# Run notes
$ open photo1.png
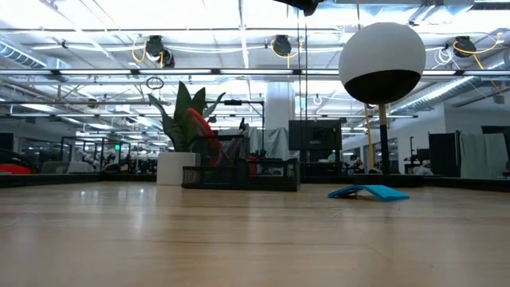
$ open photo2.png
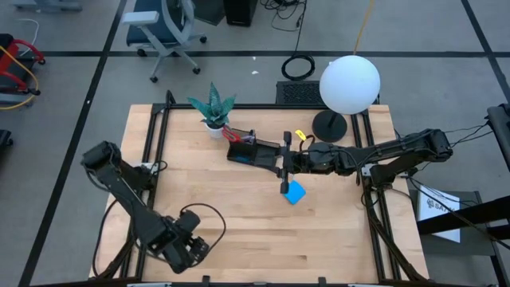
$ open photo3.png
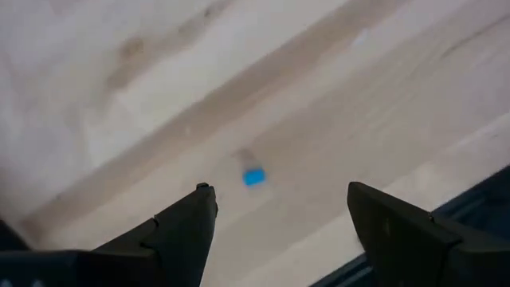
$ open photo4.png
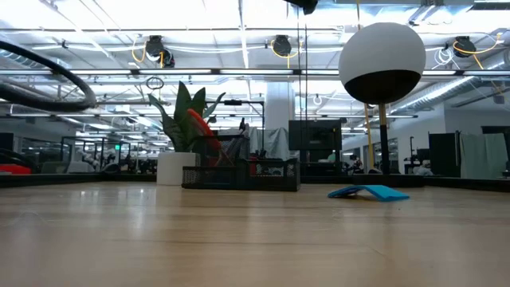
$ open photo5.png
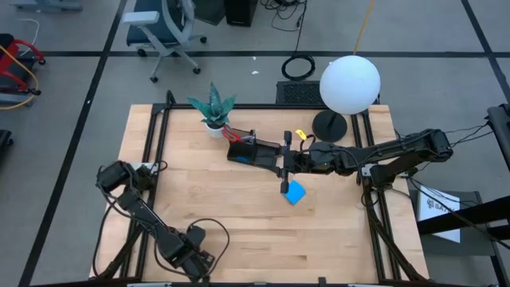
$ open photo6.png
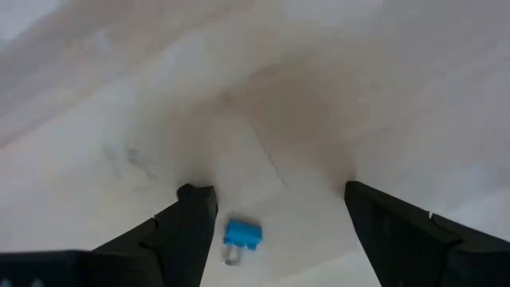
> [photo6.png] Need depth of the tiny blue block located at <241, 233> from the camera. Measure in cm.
approx. 11.0 cm
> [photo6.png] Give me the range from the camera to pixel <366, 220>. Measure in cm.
approx. 9.0 cm
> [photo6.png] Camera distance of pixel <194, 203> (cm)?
approx. 8.4 cm
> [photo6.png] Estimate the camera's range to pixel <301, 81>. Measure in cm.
approx. 8.9 cm
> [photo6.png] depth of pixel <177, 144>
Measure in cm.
approx. 9.7 cm
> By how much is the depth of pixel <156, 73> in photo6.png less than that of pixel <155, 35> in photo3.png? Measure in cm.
9.1 cm
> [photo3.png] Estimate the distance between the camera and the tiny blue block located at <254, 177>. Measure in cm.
approx. 20.5 cm
